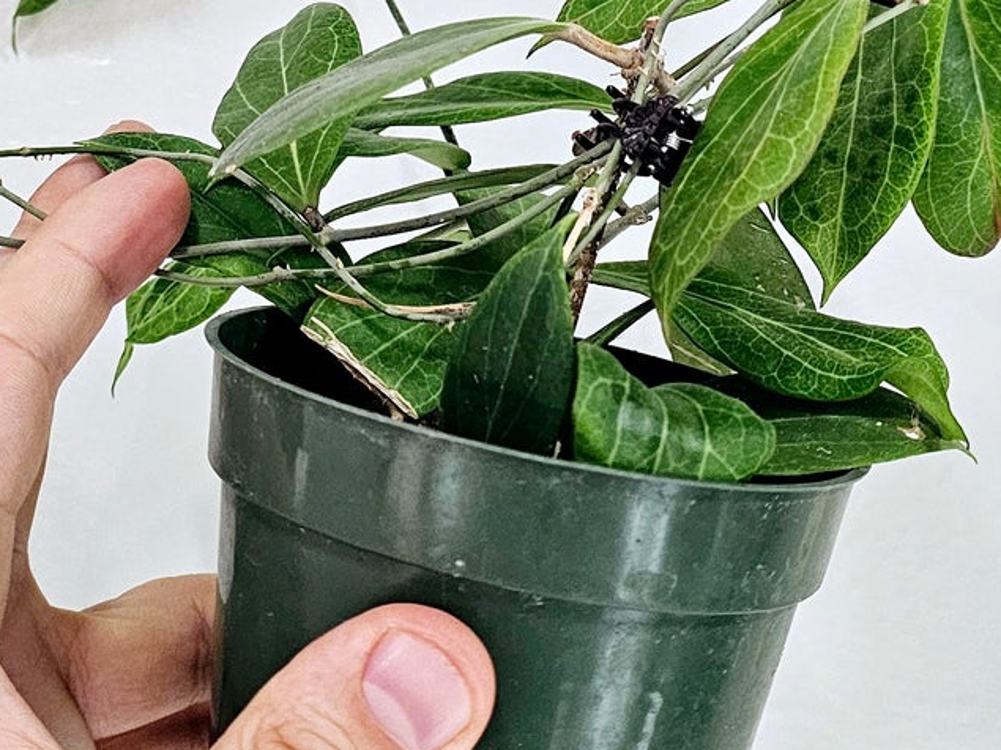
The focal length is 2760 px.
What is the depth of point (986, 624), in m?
0.62
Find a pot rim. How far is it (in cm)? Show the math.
Location: (492, 451)
Opposite edges: (218, 353), (856, 481)
Apparent span = sqrt((856 - 218)^2 + (481 - 353)^2) = 651 px
Physical span: about 10.2 cm
Distance from the camera = focal length * physical span / apparent span = 2760 * 10.2 / 651 = 43.2 cm
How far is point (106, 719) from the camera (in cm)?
55.2
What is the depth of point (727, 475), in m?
0.43
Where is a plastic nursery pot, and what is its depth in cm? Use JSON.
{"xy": [565, 733], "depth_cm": 44.9}
